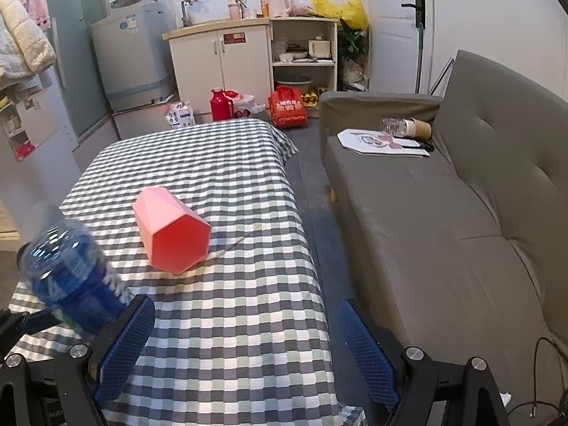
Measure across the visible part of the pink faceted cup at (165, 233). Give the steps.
Real span ≈ 6.0 cm
Edge pixels: (147, 257), (187, 207)
Span in the image = √((187 - 147)² + (257 - 207)²) = 64 px
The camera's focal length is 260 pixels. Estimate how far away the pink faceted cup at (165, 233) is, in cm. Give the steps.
Distance from the camera = focal length × real span / span in the image = 260 × 6.0 / 64 = 24.4 cm
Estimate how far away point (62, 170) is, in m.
1.231
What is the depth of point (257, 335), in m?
0.203
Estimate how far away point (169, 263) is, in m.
0.243
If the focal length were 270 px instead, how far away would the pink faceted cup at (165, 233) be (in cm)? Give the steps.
Distance from the camera = focal length × real span / span in the image = 270 × 6.0 / 64 = 25.3 cm
